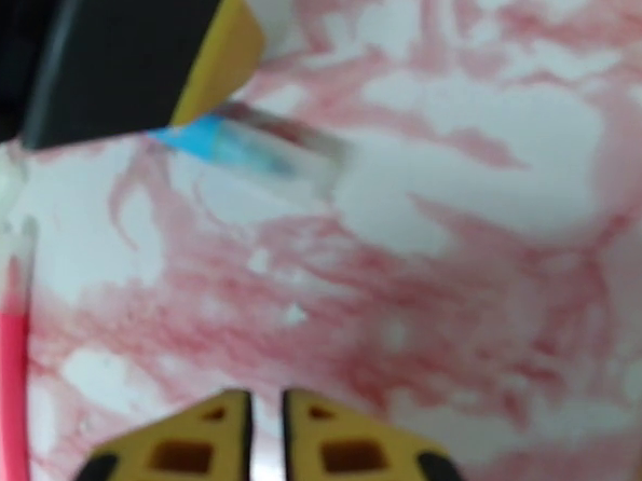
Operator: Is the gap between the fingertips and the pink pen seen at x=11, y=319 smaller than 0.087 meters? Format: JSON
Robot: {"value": false}
